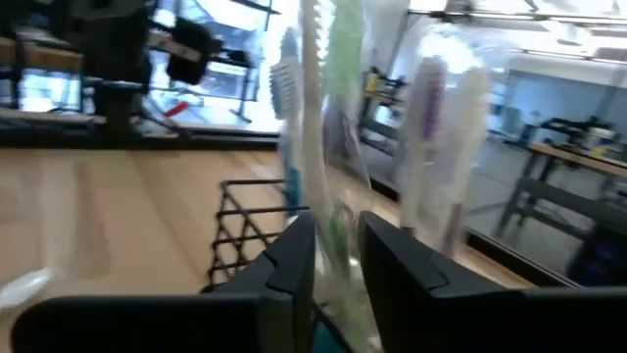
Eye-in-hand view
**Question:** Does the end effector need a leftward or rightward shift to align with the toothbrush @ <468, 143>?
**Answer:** Right, as far as I can tell.

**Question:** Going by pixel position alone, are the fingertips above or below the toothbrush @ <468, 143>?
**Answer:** In the photo, the fingertips are below the toothbrush @ <468, 143>.

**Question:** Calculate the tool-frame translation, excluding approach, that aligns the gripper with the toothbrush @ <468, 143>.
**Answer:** Shift 5.0 centimeters to the right and 2.4 centimeters up.

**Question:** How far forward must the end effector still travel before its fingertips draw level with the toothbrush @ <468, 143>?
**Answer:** The toothbrush @ <468, 143>: 2.3 centimeters.

